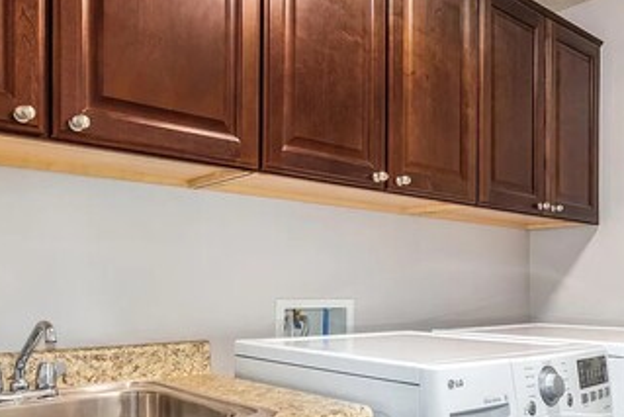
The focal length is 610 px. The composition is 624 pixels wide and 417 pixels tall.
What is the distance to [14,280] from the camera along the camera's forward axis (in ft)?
4.79

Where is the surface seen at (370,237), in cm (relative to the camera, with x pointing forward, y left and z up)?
(226, -22, -12)

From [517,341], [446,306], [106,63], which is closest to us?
[106,63]

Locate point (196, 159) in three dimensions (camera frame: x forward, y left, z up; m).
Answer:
(1.38, 0.26, 0.10)

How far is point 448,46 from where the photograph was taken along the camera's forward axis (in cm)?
196

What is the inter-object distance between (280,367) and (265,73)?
721mm

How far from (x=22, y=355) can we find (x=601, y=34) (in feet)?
8.57

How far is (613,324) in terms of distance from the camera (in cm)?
257

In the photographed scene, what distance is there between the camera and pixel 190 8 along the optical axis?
138 centimetres

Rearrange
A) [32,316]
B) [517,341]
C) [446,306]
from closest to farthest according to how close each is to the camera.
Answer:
[32,316] < [517,341] < [446,306]

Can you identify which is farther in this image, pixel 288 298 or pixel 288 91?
pixel 288 298

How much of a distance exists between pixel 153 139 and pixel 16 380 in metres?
0.63

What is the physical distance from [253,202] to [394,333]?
2.08ft

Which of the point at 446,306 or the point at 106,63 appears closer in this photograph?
the point at 106,63

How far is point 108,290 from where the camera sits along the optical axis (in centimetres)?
160

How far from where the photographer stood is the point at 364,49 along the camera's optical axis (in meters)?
1.71

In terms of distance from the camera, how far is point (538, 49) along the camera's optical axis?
2.35 m

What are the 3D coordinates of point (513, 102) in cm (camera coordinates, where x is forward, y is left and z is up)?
(220, -71, 36)

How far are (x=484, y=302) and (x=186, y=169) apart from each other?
166cm

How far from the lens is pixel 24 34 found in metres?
1.17

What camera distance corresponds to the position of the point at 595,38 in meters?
2.69

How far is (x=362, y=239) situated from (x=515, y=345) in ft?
2.42

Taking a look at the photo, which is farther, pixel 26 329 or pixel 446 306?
pixel 446 306
